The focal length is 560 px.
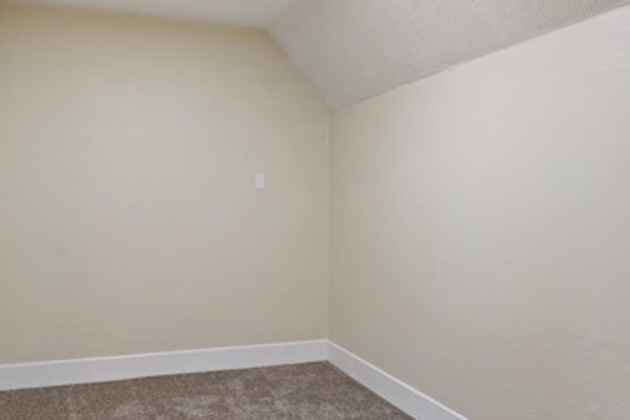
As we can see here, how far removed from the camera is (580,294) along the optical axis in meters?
2.26

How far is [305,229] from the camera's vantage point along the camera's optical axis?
415 centimetres

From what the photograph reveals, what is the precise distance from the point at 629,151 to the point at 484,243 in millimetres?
804

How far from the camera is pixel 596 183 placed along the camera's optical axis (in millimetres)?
2199

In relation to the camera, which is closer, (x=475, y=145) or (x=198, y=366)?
(x=475, y=145)

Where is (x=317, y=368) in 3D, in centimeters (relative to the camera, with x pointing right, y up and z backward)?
(0, -113, -402)

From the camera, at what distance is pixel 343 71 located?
3.65 m

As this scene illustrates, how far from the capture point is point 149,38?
11.8 feet

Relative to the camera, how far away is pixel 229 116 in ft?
12.7

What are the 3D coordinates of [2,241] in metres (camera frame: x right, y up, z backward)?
(-1.97, -0.20, -3.29)

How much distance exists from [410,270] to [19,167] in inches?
97.4

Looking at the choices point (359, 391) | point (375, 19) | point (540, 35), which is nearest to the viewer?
point (540, 35)

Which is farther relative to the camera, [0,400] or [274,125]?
[274,125]

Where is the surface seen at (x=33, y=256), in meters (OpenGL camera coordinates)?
(-1.80, -0.30, -3.37)

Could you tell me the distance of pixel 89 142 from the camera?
11.4ft

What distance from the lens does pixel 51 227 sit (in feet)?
11.2

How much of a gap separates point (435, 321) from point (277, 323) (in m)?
1.39

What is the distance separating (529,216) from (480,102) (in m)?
0.62

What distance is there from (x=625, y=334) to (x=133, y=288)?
9.09 feet

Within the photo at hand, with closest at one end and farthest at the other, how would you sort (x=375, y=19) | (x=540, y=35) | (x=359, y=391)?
(x=540, y=35), (x=375, y=19), (x=359, y=391)

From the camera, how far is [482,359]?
8.97ft

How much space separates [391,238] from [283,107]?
130 cm

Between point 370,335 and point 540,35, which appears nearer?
point 540,35
